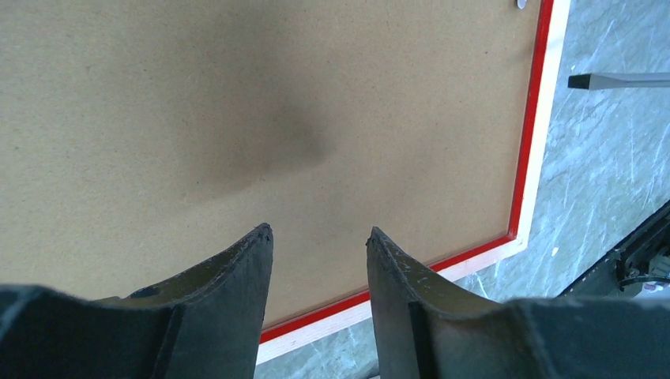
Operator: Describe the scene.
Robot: Two dark gripper fingers reach over a flat brown board with a red and white edge. The board rests on a mottled blue-grey surface. A thin metal shaft with a flat, dark tip comes in from the right, and some dark equipment is at the lower right.
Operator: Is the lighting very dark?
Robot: No, it's fairly well lit.
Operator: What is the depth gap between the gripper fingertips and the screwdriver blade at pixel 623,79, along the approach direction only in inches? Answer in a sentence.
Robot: The screwdriver blade at pixel 623,79 is 2.7 inches ahead.
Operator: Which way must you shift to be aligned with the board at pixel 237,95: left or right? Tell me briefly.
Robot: Left!
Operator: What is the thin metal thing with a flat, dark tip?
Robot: It looks like the blade of a flathead screwdriver.
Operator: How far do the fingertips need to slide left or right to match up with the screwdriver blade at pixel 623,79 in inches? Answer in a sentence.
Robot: I'd say 5.8 inches right.
